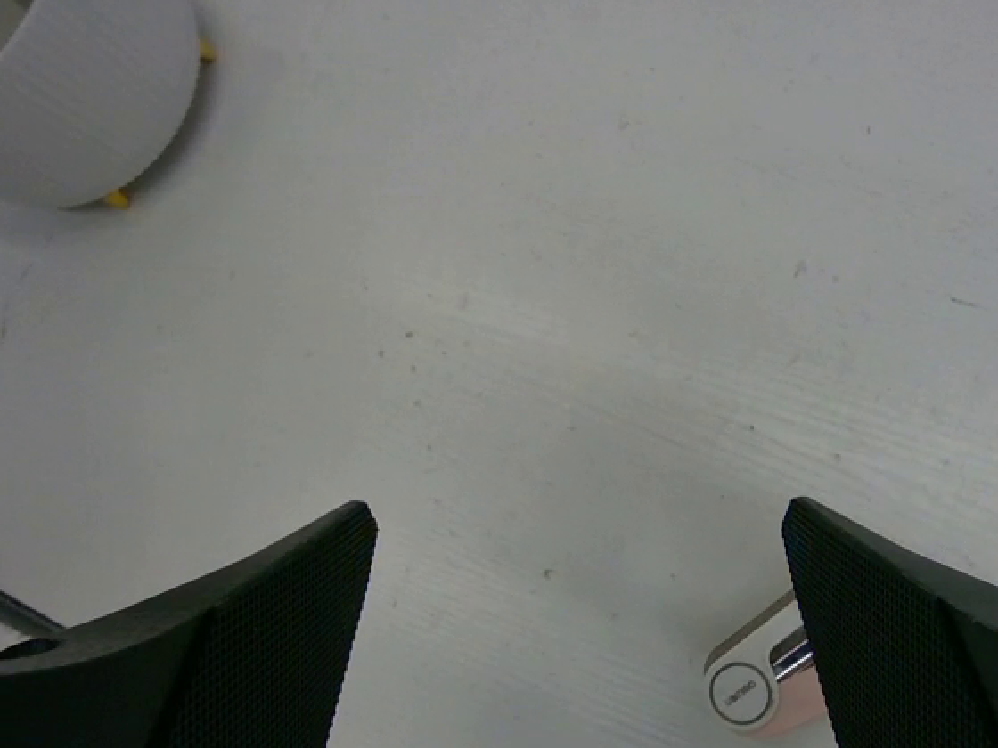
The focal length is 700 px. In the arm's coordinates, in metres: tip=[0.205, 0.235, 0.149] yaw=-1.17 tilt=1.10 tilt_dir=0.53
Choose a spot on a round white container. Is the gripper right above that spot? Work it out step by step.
Round white container: at (100, 57)
Spot straight below the gripper: (663, 532)
Gap right in the image ≈ -0.224 m
Gap up in the image ≈ 0.198 m
Image right, in the arm's axes = (cos(yaw), sin(yaw)) = (cos(-1.17), sin(-1.17)) = (0.390, -0.921)
Image up, in the arm's axes = (-sin(yaw), cos(yaw)) = (0.921, 0.390)
Move = gap right × image right + gap up × image up = -0.224 × (0.390, -0.921) + 0.198 × (0.921, 0.390) = (0.095, 0.284) m
Target = tip + move = (0.205, 0.235) + (0.095, 0.284) = (0.300, 0.519) m
Length of the move = √(0.095² + 0.284²) = 0.299 m
Lined up (within 0.02 m)? 0.299 ≥ 0.02, so no
